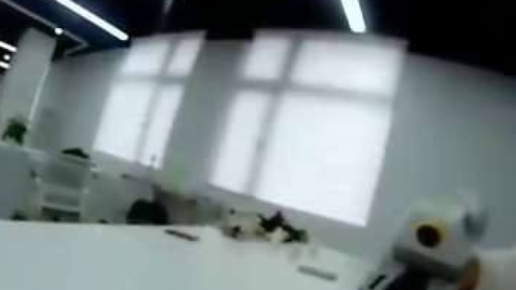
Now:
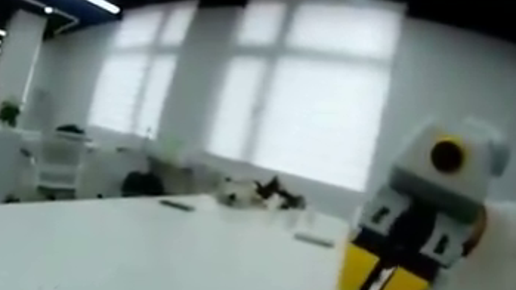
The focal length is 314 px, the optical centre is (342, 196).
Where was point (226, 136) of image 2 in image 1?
[231, 169]
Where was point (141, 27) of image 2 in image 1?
[148, 55]
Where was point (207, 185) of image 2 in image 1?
[211, 217]
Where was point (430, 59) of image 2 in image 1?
[431, 96]
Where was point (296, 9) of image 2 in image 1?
[300, 46]
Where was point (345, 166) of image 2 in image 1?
[347, 201]
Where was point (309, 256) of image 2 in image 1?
[312, 288]
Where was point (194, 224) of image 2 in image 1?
[198, 253]
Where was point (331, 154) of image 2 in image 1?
[334, 189]
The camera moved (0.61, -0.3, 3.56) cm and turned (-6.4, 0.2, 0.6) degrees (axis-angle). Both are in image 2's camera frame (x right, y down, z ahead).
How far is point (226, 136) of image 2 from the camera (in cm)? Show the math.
Same point in image 1: (231, 169)
Lens distortion: too large to triangulate
Estimated depth ≈ 271.3 cm
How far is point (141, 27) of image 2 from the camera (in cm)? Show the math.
Same point in image 1: (148, 55)
Lens distortion: too large to triangulate
Estimated depth ≈ 287.1 cm
